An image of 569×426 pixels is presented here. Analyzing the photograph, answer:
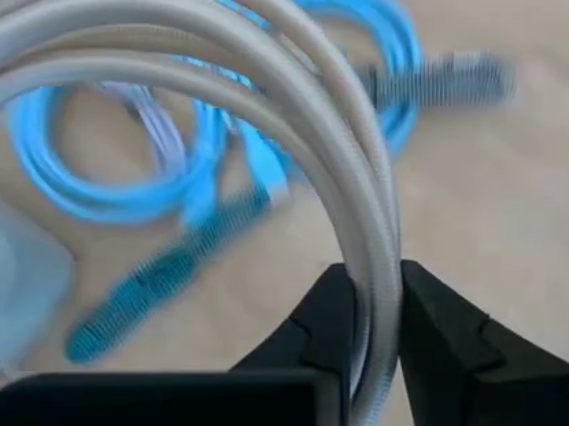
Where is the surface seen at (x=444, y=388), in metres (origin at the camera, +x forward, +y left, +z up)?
(0.068, -0.025, -0.028)

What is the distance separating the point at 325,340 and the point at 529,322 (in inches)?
10.65

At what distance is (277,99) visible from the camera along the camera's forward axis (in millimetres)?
95

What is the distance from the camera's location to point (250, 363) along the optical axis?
2.42 inches

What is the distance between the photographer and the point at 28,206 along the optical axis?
0.304 m

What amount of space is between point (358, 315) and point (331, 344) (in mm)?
29

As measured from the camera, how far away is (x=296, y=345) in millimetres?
65

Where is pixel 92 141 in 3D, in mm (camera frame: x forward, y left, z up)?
(310, 128, 48)

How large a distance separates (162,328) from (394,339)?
0.227m

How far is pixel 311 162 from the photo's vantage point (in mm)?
97

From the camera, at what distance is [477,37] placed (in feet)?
1.030

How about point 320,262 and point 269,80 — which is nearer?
point 269,80

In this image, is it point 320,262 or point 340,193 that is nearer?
point 340,193

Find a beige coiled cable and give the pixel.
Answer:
(299, 51)

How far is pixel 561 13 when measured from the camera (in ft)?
1.038

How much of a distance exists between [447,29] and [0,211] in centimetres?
32.4

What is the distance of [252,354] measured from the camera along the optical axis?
2.49 inches

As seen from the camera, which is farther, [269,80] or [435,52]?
[435,52]
